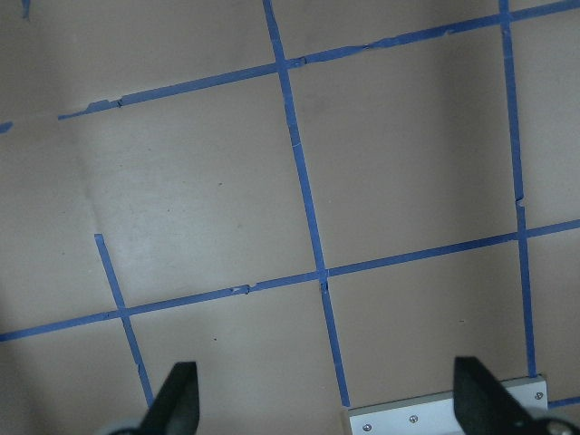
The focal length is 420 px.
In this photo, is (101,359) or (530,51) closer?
(530,51)

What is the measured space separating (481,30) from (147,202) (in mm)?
409

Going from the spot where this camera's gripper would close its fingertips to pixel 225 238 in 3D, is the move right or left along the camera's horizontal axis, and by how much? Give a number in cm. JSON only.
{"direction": "left", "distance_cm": 9.3}

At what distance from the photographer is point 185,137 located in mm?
462

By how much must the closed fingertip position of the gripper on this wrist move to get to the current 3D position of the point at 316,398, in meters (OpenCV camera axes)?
(0.017, 0.178, 0.382)

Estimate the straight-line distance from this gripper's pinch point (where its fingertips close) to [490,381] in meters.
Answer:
0.060

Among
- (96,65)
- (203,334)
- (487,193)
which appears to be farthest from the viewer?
(203,334)

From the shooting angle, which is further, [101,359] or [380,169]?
[101,359]

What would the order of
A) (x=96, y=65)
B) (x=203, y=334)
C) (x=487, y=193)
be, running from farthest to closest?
(x=203, y=334)
(x=487, y=193)
(x=96, y=65)

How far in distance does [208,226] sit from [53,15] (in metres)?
0.272

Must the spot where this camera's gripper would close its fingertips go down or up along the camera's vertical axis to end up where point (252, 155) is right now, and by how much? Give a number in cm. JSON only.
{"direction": "up", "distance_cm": 12.6}

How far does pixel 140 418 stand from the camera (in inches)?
21.53

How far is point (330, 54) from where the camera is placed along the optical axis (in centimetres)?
44.4

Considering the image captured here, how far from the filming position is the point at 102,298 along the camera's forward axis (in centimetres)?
50.6

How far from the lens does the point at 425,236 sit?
0.492 metres

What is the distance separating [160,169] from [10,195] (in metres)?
0.176

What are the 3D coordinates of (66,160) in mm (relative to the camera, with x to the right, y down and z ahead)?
(-255, -60, 467)

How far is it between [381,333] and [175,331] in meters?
0.256

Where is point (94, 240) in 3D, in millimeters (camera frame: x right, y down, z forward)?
(-234, 30, 489)

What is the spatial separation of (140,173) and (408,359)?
0.395 metres

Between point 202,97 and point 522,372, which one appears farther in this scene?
point 522,372

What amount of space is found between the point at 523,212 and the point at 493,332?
6.09 inches

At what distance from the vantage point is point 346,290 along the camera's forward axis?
0.507 meters

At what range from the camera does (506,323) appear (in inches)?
20.44

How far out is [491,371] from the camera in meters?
0.535

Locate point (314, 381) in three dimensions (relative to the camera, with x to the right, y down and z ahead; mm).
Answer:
(24, 213, 536)

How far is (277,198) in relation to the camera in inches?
18.88
